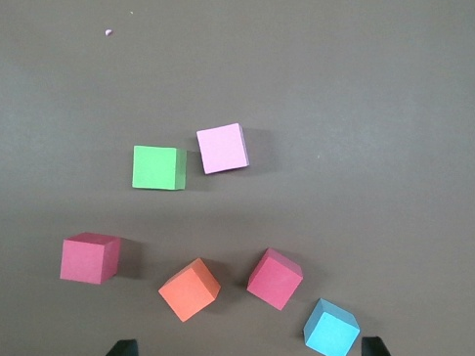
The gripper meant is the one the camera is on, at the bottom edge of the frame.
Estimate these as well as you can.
* **the green block at 159,168 side relative to gripper (left/right):** Left
* **pre-approach TCP alignment for the pale pink block at 222,144:** Left: 6 cm, up: 10 cm
* **fingertip plane to the pale pink block at 222,144:** 37 cm
* **the orange block at 192,289 left-right relation to gripper:** Left
* **forward gap from the fingertips along the tool axis to the green block at 159,168:** 37 cm
* **the orange block at 192,289 approach-axis distance ahead of gripper:** 37 cm
